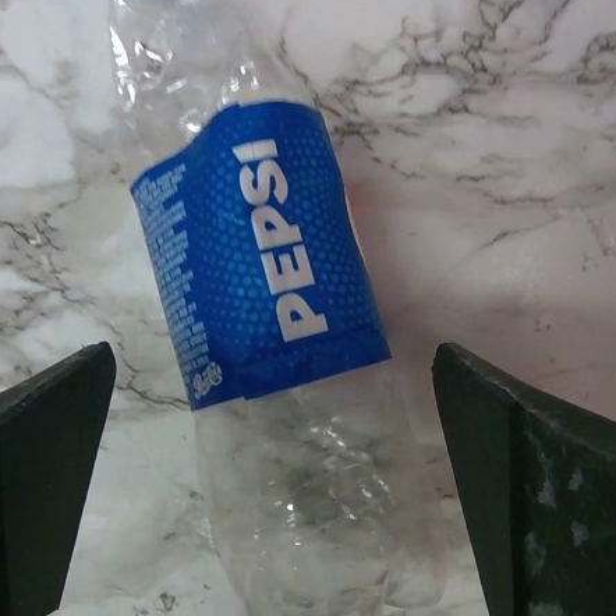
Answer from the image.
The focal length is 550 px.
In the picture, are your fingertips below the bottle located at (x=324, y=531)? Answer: No
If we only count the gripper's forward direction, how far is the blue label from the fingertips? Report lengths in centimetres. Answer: Roughly 1.0 cm
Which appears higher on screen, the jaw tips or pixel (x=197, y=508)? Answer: The jaw tips
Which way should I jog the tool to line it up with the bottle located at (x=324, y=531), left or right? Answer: Right
